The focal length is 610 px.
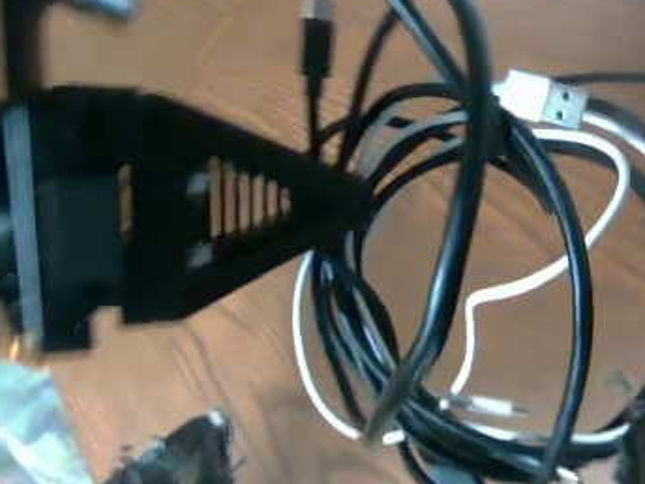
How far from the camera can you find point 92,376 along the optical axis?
2.684 ft

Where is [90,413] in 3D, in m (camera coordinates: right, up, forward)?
(-0.279, -0.211, 0.784)

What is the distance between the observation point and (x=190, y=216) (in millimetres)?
164

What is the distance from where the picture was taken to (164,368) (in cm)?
69.5

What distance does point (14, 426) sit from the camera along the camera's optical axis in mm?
982

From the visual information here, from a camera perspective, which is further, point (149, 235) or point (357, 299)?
point (357, 299)

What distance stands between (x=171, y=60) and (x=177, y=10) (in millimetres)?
70

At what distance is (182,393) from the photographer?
65.2 centimetres

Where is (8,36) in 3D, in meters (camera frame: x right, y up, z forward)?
(-0.081, 0.053, 0.171)

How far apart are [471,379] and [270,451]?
206mm

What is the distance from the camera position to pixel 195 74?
3.054 ft

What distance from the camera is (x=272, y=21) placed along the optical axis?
808mm

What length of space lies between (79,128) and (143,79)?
0.806m

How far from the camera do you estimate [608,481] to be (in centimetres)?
30.8

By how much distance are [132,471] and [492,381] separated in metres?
0.340

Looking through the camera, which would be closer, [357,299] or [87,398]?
[357,299]

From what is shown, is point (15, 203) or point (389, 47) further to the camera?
point (389, 47)

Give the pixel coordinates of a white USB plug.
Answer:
(542, 98)
